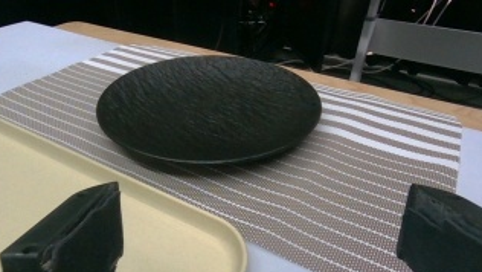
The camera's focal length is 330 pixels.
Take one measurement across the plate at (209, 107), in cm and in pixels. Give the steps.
True span: about 20.1 cm
Edge pixels: (96, 110), (321, 110)
Apparent span = 321 - 96 = 225 px
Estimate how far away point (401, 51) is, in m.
1.482
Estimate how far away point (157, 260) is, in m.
0.200
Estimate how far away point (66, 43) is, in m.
0.499
